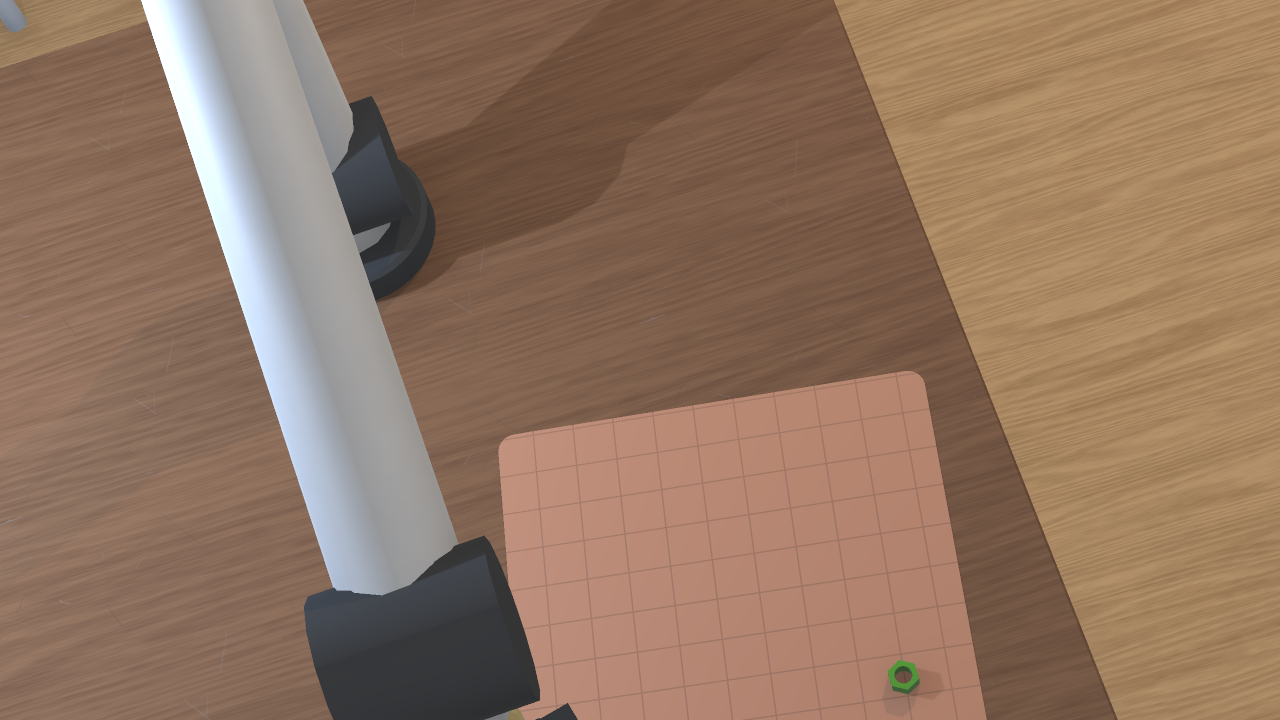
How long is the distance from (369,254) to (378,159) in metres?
0.103

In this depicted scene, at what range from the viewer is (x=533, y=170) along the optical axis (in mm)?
1716

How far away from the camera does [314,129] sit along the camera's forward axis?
126.1 cm

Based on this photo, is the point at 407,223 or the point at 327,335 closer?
the point at 327,335

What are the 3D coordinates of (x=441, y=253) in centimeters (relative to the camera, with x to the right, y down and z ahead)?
(-15.6, -8.4, 169.4)

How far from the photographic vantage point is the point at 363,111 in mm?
1599

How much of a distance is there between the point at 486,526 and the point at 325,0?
1.702 feet

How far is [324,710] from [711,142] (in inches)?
21.04

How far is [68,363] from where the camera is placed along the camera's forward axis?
170.2 centimetres

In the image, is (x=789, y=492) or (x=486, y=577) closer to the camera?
(x=486, y=577)

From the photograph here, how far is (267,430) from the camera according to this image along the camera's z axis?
1.646 m

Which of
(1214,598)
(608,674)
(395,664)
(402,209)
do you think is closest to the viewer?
(395,664)

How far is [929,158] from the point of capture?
2595mm

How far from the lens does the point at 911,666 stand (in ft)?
4.821

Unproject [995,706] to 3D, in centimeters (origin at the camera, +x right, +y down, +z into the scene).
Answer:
(24.1, 23.5, 145.9)

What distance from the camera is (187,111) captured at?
4.093ft

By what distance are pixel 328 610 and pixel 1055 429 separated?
1.395 m
